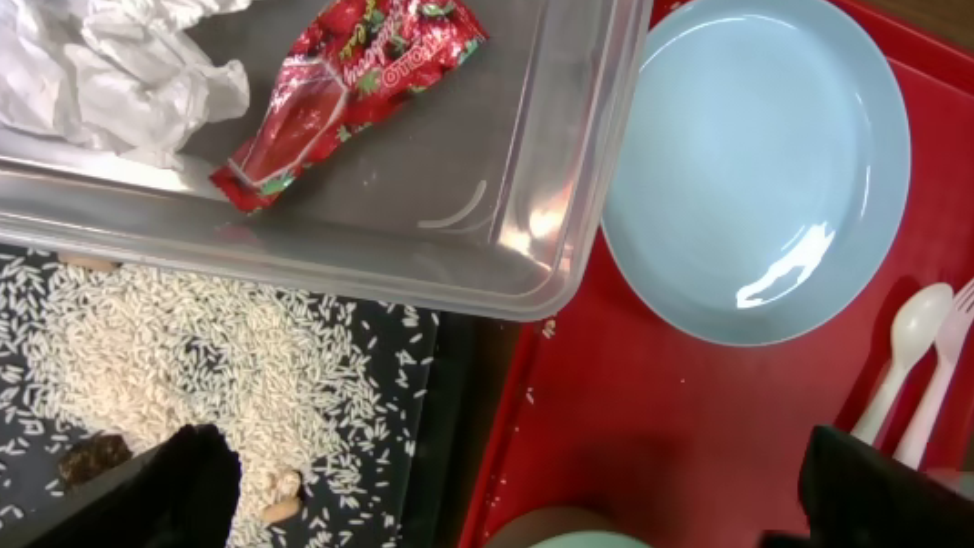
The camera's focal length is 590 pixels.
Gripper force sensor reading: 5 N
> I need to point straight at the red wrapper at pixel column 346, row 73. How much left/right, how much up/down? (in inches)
3.0 in left, 1.1 in up
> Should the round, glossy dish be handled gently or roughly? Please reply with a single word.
Gently
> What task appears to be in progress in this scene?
Tidying up after a meal
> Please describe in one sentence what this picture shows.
The picture shows a clear plastic bin holding crumpled white paper and a red wrapper, beside a dark surface scattered with rice grains and a red tray with a light blue plate, a spoon and a fork.
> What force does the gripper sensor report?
The gripper sensor reports a force of 5 N.
